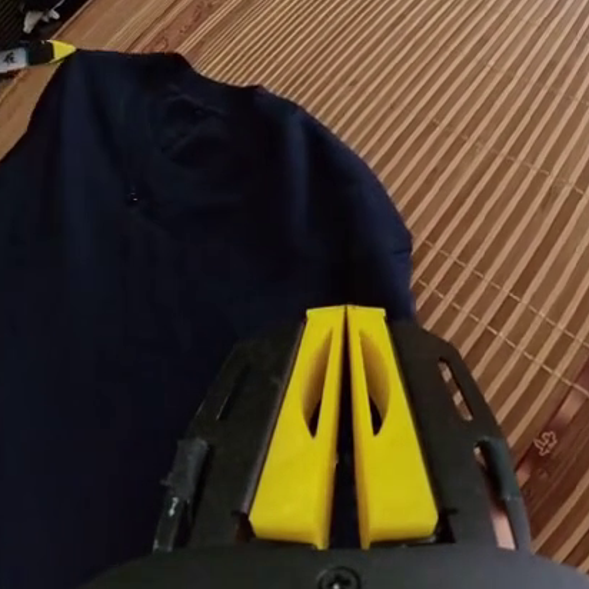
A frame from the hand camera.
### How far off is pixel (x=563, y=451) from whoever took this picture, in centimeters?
16.1 cm.

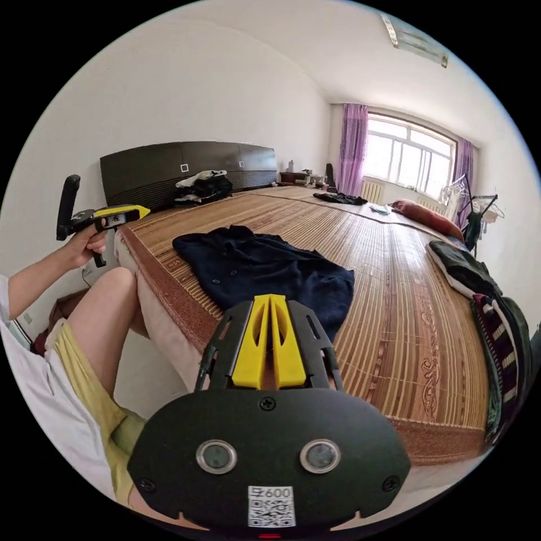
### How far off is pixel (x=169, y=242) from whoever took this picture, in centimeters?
57.9 cm.

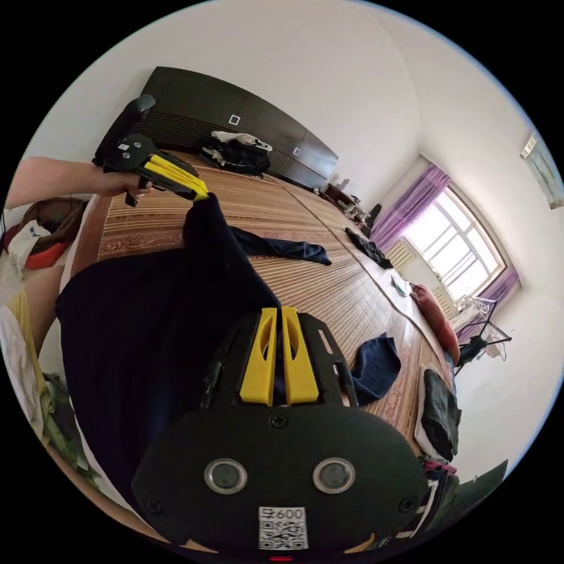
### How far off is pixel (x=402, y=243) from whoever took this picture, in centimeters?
342.5 cm.

